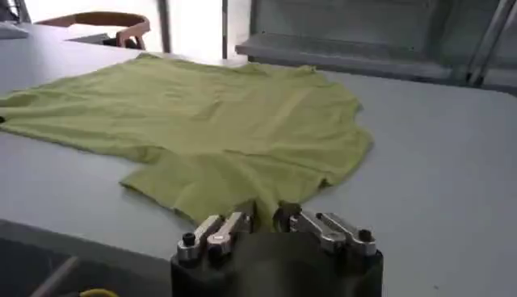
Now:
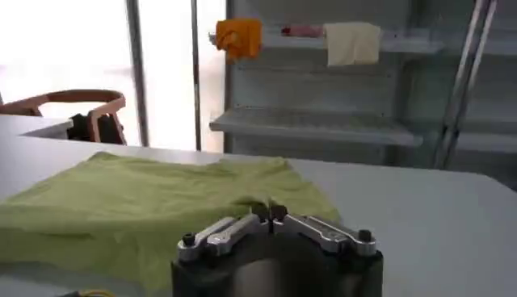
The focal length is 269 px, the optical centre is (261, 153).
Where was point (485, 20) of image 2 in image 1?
out of view
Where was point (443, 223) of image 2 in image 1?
[454, 120]
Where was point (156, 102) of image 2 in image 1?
[180, 28]
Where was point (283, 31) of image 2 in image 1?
out of view
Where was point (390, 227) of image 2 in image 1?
[405, 118]
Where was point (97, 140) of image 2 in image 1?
hidden
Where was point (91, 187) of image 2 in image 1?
[140, 76]
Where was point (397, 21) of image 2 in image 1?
out of view
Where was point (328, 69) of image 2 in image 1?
out of view
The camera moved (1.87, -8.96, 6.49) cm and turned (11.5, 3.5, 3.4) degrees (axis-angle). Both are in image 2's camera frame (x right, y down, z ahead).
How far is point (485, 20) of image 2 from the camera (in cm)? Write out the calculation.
Match in image 1: out of view, so can't triangulate
Depth by eye ≈ 84.1 cm
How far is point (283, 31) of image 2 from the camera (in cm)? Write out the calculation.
Match in image 1: out of view, so can't triangulate
Depth by eye ≈ 118.3 cm
